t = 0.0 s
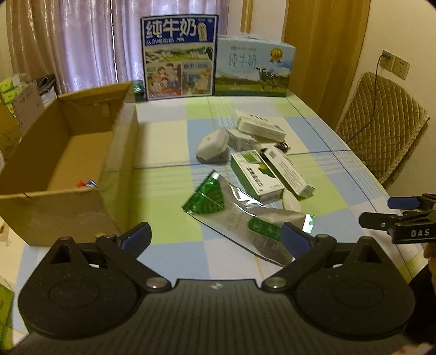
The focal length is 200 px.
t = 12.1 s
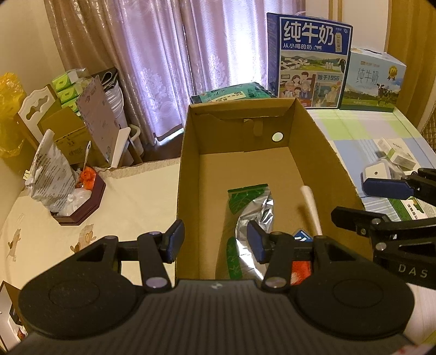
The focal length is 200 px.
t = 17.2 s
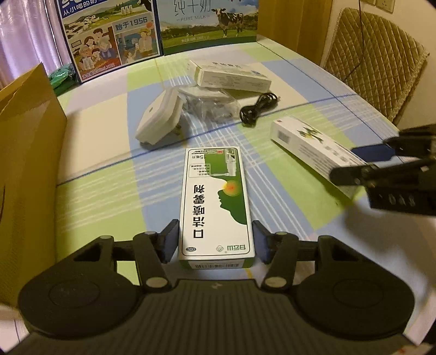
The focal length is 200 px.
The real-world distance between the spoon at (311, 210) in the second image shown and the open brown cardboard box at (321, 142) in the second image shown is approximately 11.3 cm.
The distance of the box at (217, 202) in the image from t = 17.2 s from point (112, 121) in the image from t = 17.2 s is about 23.4 cm.
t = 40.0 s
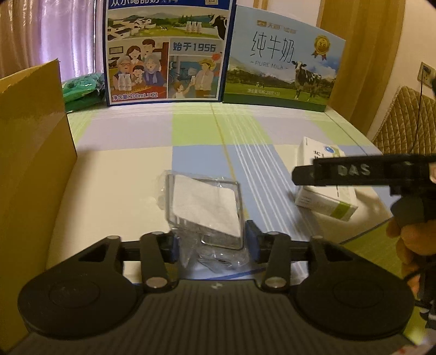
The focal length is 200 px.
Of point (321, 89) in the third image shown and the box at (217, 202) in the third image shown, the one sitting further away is point (321, 89) in the third image shown.
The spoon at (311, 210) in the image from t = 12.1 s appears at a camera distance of 31.1 cm.
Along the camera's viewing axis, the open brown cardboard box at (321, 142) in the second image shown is 28.2 cm out.
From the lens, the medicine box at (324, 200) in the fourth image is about 18.5 cm away.
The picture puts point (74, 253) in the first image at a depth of 6.8 cm.
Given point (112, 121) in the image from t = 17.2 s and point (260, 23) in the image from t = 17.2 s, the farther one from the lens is point (260, 23) in the image from t = 17.2 s.
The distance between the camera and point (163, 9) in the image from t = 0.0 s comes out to 104.9 cm.
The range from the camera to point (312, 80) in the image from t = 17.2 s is 36.2 cm.
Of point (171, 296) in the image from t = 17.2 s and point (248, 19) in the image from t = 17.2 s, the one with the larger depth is point (248, 19) in the image from t = 17.2 s.
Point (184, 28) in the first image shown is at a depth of 46.7 cm.
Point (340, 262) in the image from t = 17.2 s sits 6.3 cm from the camera.
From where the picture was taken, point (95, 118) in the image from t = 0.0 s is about 43.9 cm away.
